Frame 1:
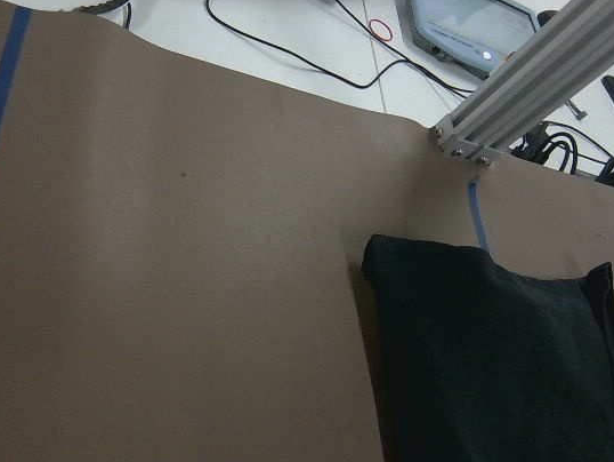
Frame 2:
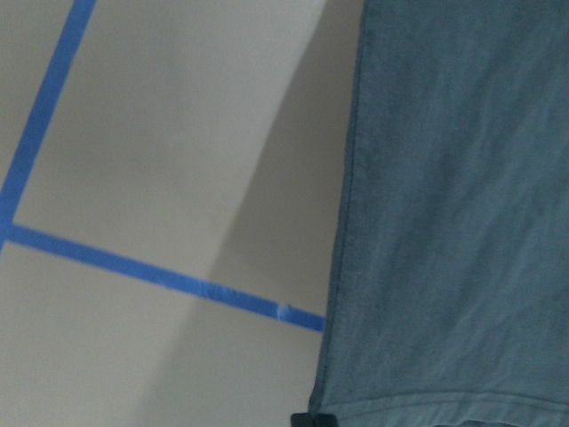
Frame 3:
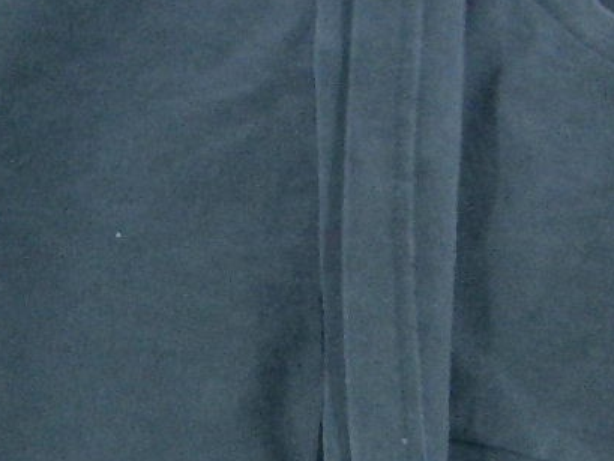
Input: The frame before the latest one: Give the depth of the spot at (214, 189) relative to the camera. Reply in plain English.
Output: It's roughly 0.236 m from the lens.
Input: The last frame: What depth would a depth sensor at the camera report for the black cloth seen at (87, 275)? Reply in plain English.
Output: I'd say 0.212 m.
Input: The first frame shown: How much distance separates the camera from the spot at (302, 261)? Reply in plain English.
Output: Roughly 0.382 m from the viewpoint.
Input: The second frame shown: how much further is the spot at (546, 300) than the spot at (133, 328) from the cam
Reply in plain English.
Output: Around 0.047 m, I think.
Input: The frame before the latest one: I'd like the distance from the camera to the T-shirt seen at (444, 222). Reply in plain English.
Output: The T-shirt seen at (444, 222) sits about 0.251 m away.
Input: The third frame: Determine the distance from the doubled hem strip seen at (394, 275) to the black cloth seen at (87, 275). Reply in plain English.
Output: Roughly 0.094 m.
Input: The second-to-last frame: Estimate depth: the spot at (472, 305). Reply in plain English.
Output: It's 0.262 m away.
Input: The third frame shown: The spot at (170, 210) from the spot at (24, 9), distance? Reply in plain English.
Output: The distance is about 0.078 m.
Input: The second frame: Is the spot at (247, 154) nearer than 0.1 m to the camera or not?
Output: no
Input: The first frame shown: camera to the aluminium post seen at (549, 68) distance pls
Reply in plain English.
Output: Its depth is about 0.427 m.
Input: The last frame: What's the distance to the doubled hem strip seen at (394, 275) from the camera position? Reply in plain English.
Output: I'd say 0.211 m.
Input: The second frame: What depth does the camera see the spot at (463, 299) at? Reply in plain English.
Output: Maybe 0.260 m.
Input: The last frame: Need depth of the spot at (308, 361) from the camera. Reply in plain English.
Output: The spot at (308, 361) sits about 0.211 m away.
